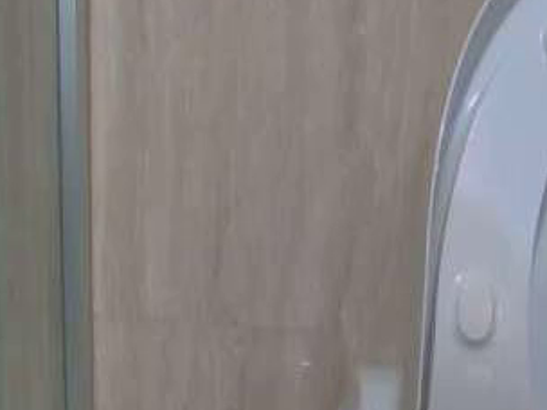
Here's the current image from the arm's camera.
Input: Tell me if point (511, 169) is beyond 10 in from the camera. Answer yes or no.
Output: yes
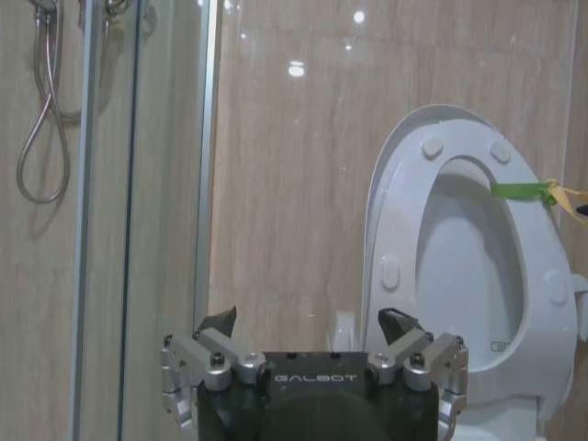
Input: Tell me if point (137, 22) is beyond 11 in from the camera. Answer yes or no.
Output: yes
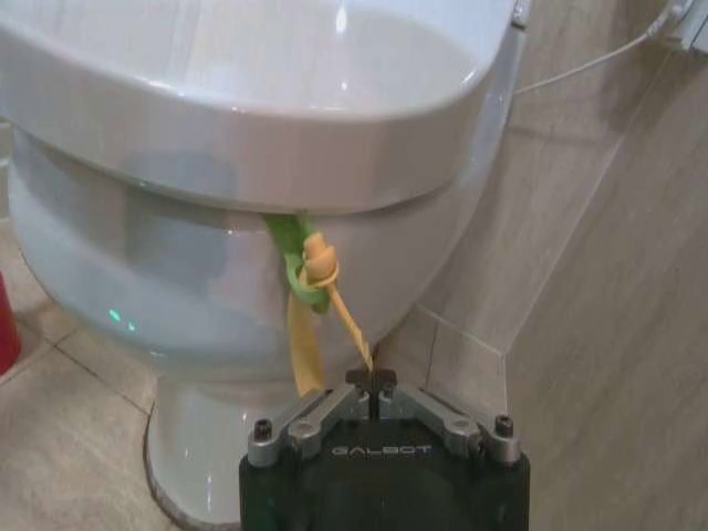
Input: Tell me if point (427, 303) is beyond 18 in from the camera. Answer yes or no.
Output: yes
